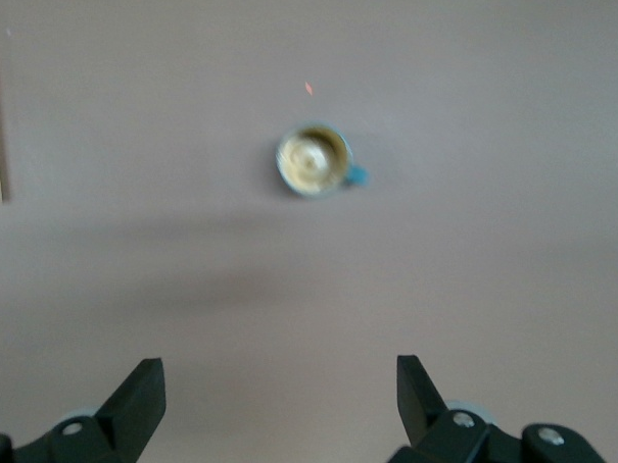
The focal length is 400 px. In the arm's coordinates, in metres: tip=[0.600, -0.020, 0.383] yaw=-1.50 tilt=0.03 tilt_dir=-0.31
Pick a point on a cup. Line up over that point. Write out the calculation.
Cup: at (315, 154)
Spot straight below the gripper: (293, 240)
Offset right in the picture ≈ 0.031 m
Offset up in the picture ≈ 0.114 m
Picture right, in the arm's axes = (cos(yaw), sin(yaw)) = (cos(-1.50), sin(-1.50)) = (0.071, -0.997)
Picture up, in the arm's axes = (-sin(yaw), cos(yaw)) = (0.997, 0.071)
Move = offset right × picture right + offset up × picture up = 0.031 × (0.071, -0.997) + 0.114 × (0.997, 0.071) = (0.116, -0.023) m
Goal = tip + move = (0.600, -0.020) + (0.116, -0.023) = (0.716, -0.043) m
Length of the move = √(0.116² + (-0.023)²) = 0.118 m
Lined up before moving (within 0.02 m)? 0.118 ≥ 0.02, so no
